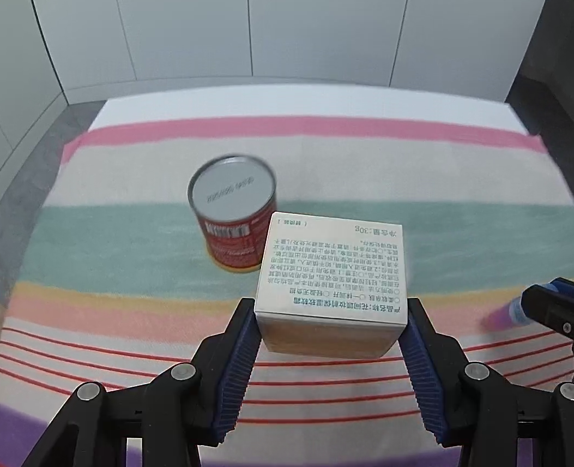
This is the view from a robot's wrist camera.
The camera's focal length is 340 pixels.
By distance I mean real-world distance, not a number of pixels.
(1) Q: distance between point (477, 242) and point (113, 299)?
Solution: 29.0 cm.
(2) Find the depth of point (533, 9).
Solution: 63.9 cm.
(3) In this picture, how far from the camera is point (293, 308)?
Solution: 10.7 cm.
